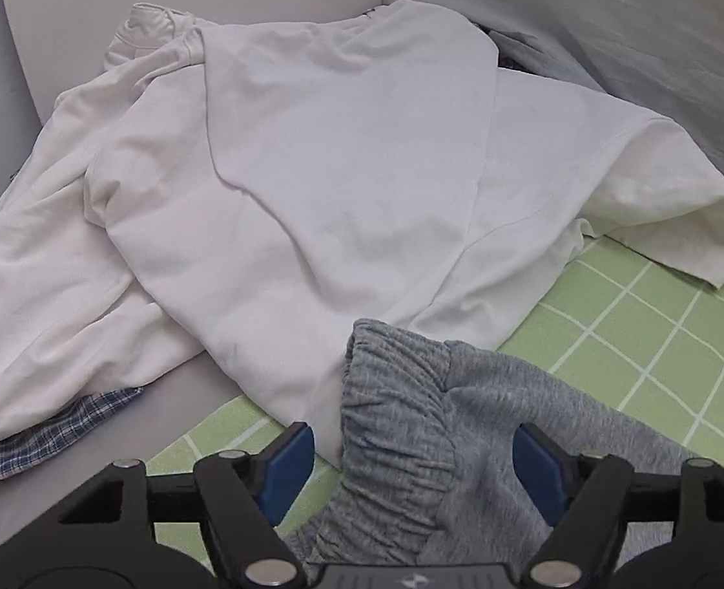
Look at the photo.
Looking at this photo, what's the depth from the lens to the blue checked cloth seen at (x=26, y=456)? It's about 20.6 centimeters away.
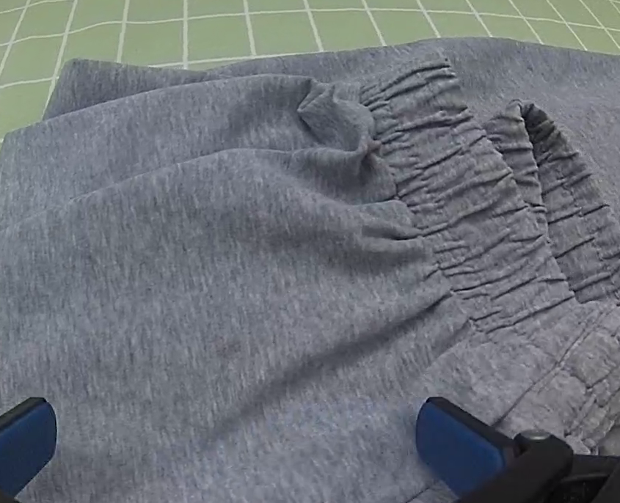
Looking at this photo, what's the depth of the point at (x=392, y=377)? It's about 18.2 centimeters away.
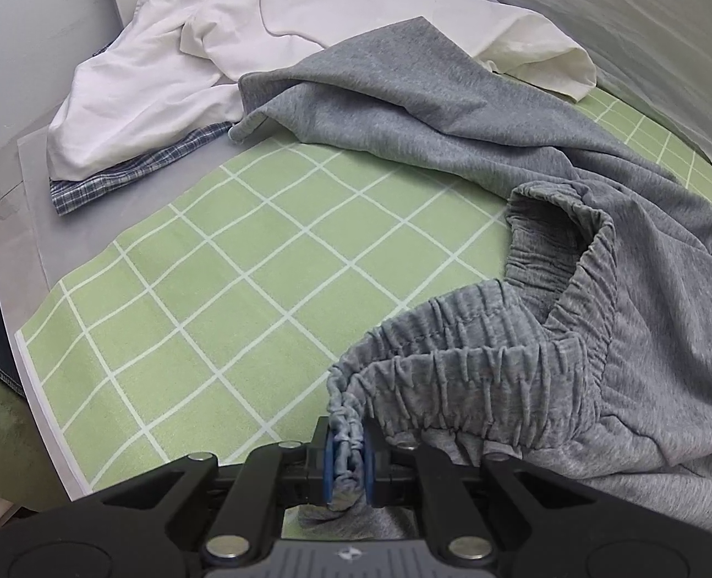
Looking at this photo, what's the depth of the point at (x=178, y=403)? It's about 18.7 centimeters away.
